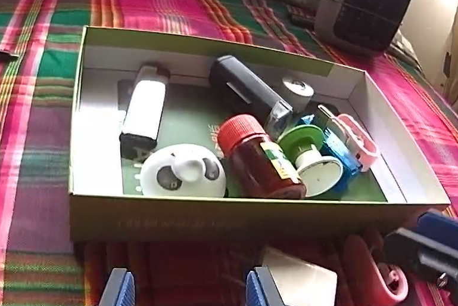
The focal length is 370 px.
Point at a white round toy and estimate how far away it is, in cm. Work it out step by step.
Position in the image: (182, 172)
Endpoints: (140, 170), (224, 170)
Size in pixels = 224 − 140 = 84 px
Actual size ≈ 4.3 cm
Depth = focal length × actual size ÷ size in pixels = 370 × 4.3 ÷ 84 = 18.9 cm
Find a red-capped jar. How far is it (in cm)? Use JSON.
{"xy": [262, 163], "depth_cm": 18.5}
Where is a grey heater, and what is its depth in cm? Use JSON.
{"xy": [364, 2], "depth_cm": 36.0}
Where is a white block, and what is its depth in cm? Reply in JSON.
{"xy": [304, 285], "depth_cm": 15.7}
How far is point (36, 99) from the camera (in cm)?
22.0
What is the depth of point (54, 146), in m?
0.20
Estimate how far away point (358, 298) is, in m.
0.18
